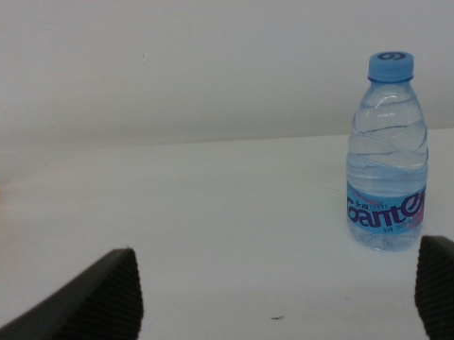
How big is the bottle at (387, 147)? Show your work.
True span ≈ 15.9 cm
Edge pixels: (382, 249), (393, 52)
Span in the image = √((393 − 382)² + (249 − 52)²) = 197 px
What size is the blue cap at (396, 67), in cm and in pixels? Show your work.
True span ≈ 3.0 cm
Edge pixels: (369, 67), (412, 67)
Span in the image = 412 − 369 = 43 px
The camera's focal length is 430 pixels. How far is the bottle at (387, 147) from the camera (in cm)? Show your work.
Distance from the camera = focal length × true span / span in the image = 430 × 15.9 / 197 = 34.7 cm
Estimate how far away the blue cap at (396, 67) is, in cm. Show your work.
Distance from the camera = focal length × true span / span in the image = 430 × 3.0 / 43 = 30.0 cm
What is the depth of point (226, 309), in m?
0.338
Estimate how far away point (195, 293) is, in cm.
35.5
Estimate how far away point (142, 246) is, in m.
0.415
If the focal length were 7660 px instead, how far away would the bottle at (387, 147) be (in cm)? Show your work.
Distance from the camera = focal length × true span / span in the image = 7660 × 15.9 / 197 = 618.2 cm
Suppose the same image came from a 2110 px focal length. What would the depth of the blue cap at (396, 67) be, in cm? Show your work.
Distance from the camera = focal length × true span / span in the image = 2110 × 3.0 / 43 = 147.2 cm
